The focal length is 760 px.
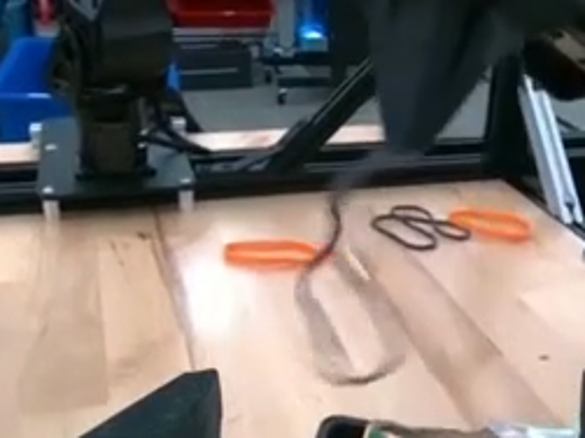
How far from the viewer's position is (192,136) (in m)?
0.815

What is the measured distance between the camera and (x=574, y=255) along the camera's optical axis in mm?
574

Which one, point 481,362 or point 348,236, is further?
point 348,236

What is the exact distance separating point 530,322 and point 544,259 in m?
0.098

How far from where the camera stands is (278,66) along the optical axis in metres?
3.689

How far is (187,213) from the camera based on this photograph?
631 millimetres

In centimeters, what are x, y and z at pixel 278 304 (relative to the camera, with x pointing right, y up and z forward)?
(-0.9, -5.7, 50.0)

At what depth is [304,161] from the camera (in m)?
0.681

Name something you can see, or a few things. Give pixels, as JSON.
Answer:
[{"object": "thin brownish rubber band", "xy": [348, 306]}]

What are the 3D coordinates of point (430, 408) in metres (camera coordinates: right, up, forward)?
(0.074, -0.102, 0.397)

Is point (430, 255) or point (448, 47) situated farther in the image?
point (430, 255)

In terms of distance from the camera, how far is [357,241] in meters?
0.589

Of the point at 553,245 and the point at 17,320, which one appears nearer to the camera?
the point at 17,320

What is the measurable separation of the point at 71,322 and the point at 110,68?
0.206 m

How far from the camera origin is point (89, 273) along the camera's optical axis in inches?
21.06

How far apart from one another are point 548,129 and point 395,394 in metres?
0.356

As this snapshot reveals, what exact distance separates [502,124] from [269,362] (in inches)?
14.95

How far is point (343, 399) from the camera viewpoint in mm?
406
